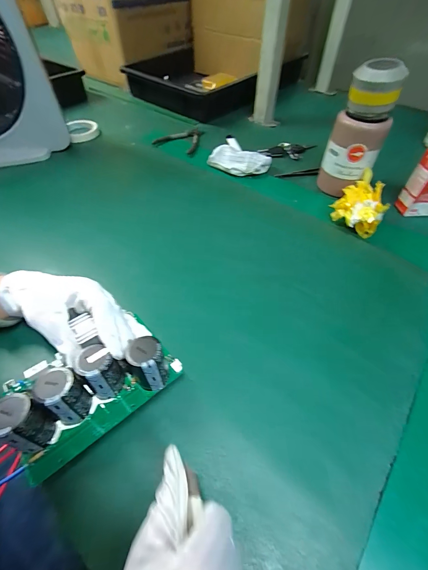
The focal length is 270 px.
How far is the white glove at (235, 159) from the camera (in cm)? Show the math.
Edge pixels: (215, 147), (265, 173)
Real size across the line of sight ≈ 12.6 cm
Apparent size = √((265 - 215)² + (173 - 147)²) = 56 px
Distance = focal length × real size / apparent size = 270 × 12.6 / 56 = 60.8 cm
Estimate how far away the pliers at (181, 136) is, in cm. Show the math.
Edge pixels: (154, 140), (196, 152)
Real size across the line of sight ≈ 11.2 cm
Apparent size = √((196 - 154)² + (152 - 140)²) = 44 px
Distance = focal length × real size / apparent size = 270 × 11.2 / 44 = 68.7 cm
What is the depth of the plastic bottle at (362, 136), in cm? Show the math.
Edge pixels: (388, 57), (335, 197)
Real size across the line of sight ≈ 27.0 cm
Apparent size = √((388 - 335)² + (197 - 57)²) = 150 px
Distance = focal length × real size / apparent size = 270 × 27.0 / 150 = 48.6 cm
